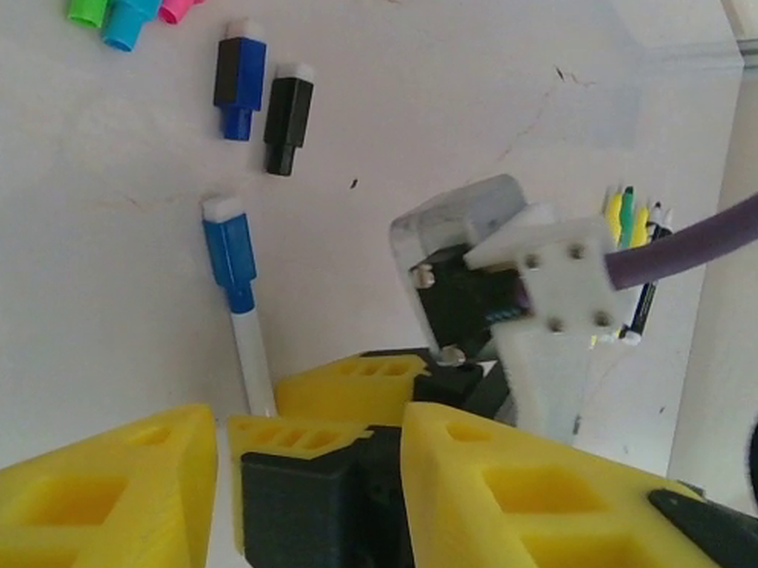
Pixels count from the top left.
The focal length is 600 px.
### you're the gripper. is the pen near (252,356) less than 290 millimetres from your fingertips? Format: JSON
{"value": true}

